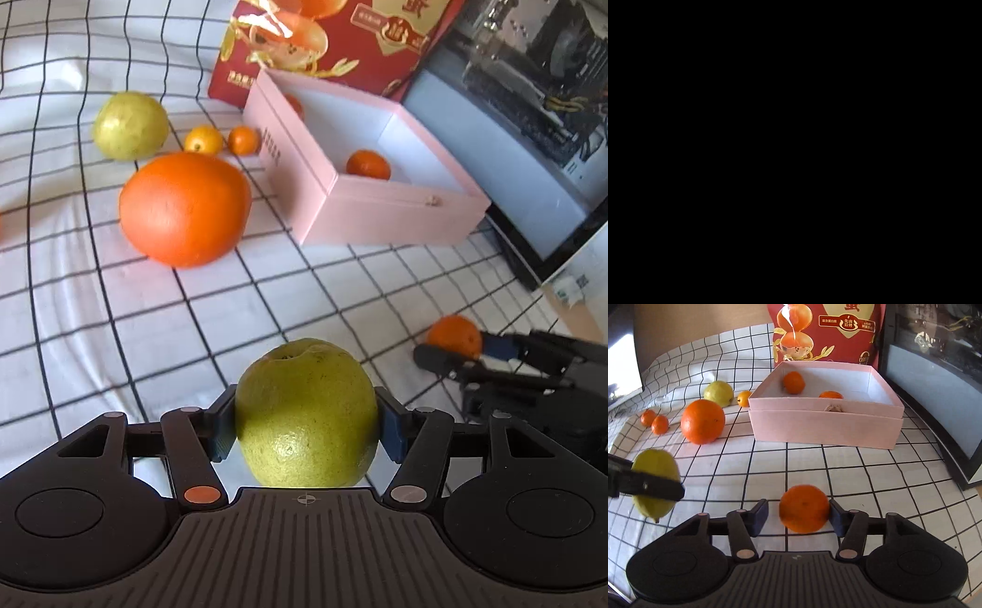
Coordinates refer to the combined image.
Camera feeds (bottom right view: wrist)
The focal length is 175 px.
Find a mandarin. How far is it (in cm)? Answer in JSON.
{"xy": [804, 508], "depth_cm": 11.8}
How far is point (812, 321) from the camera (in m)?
0.270
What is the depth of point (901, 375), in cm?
28.4
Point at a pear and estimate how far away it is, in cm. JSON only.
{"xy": [655, 461], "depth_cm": 11.7}
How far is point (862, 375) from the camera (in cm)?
32.1
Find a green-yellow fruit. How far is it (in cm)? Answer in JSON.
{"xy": [719, 393], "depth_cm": 30.1}
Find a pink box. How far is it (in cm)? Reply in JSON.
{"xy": [825, 425], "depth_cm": 21.1}
